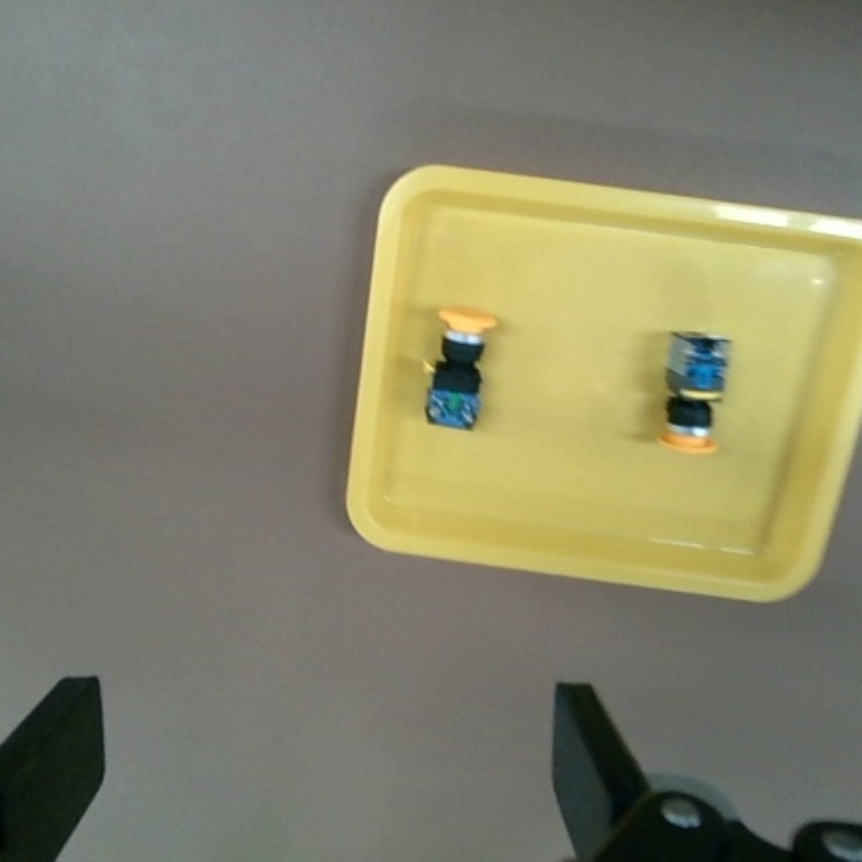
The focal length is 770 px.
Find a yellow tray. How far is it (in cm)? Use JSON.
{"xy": [580, 489], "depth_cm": 55.7}
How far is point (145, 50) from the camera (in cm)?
50.3
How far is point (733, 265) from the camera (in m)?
0.512
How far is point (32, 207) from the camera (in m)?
0.532
